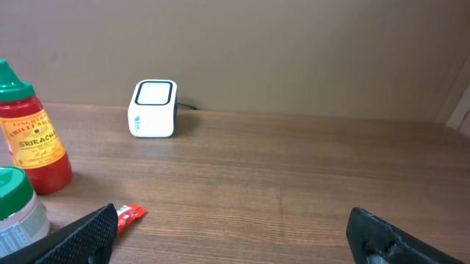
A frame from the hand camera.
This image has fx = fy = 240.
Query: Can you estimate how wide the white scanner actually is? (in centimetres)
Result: 9.4 centimeters.
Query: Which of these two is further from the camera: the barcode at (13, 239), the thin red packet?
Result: The thin red packet.
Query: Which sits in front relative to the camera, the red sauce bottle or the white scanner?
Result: The red sauce bottle.
